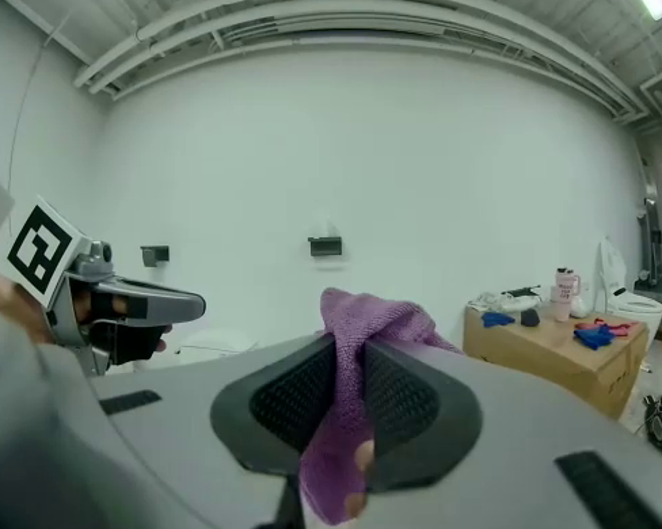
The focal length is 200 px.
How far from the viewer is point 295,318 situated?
107.1cm

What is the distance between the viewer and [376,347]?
0.305ft

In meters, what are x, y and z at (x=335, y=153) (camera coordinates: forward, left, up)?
(0.976, -0.017, 0.576)

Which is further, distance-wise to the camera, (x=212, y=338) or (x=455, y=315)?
(x=455, y=315)

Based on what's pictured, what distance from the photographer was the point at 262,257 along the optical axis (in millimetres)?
1052

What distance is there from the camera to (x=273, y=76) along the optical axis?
948mm

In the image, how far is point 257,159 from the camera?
1.004 metres

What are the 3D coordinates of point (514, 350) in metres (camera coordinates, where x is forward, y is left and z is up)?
(0.608, -0.711, -0.368)

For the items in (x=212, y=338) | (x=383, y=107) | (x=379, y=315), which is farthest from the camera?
(x=383, y=107)

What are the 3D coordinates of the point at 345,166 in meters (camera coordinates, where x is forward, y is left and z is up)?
(0.980, -0.068, 0.508)

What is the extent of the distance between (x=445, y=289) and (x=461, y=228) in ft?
1.143

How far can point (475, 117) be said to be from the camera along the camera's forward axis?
2.928 ft

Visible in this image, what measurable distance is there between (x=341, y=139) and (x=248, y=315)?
1070 mm

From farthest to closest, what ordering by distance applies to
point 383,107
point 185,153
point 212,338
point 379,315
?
point 185,153 > point 383,107 > point 212,338 > point 379,315

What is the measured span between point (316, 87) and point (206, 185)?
85.5 centimetres

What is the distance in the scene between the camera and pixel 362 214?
100.1 centimetres

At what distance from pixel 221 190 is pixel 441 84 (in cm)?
149.6

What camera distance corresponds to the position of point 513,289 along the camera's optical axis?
970 millimetres

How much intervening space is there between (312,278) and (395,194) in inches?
23.99

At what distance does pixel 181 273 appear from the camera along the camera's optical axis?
1095 millimetres

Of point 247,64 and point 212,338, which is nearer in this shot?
point 212,338

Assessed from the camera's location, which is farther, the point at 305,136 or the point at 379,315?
the point at 305,136

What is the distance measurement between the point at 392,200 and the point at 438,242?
0.335 meters
